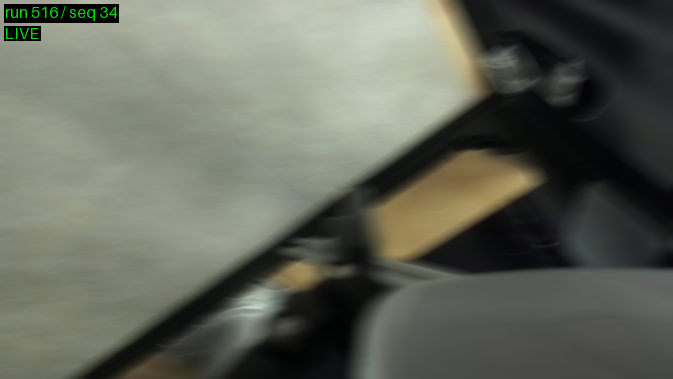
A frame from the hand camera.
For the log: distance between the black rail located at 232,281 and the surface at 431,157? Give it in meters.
about 0.225 m
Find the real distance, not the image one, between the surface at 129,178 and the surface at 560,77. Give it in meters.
about 0.325 m
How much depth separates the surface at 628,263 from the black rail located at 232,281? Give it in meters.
about 0.253 m
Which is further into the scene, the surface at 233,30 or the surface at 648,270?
the surface at 233,30
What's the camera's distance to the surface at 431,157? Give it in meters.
about 0.312 m
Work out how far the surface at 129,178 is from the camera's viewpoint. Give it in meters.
about 0.287 m
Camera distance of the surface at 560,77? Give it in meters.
about 0.269 m
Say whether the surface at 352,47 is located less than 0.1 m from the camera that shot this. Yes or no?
no
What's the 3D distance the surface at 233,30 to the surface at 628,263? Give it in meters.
about 0.227 m
